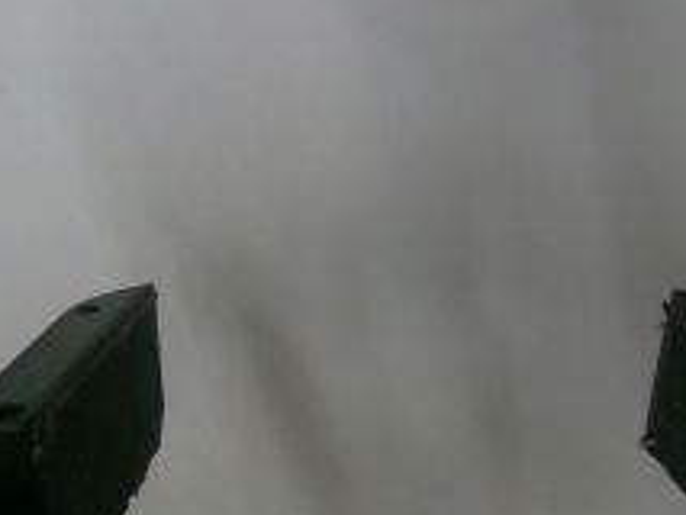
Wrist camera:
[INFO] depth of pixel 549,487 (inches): 5.6
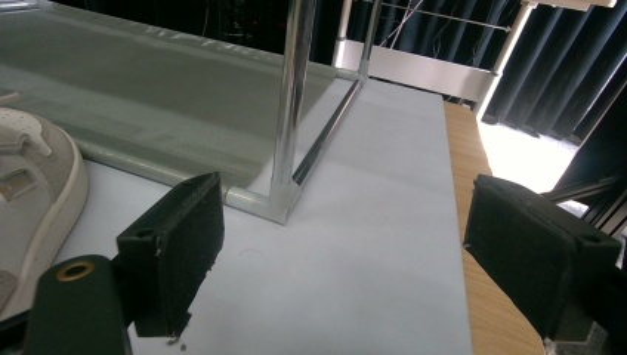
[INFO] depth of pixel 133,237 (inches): 2.4
